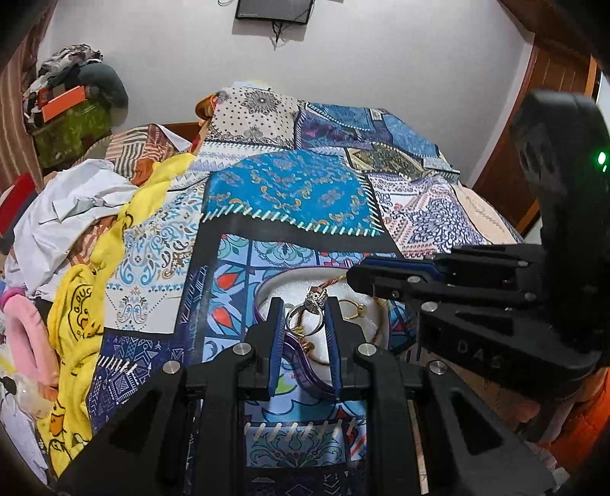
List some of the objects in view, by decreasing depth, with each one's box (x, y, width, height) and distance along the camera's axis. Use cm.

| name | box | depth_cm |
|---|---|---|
| patchwork bedsheet | [87, 88, 433, 407] | 29.0 |
| gold ring | [339, 299, 28, 21] | 16.5 |
| purple jewelry box | [253, 266, 136, 135] | 13.8 |

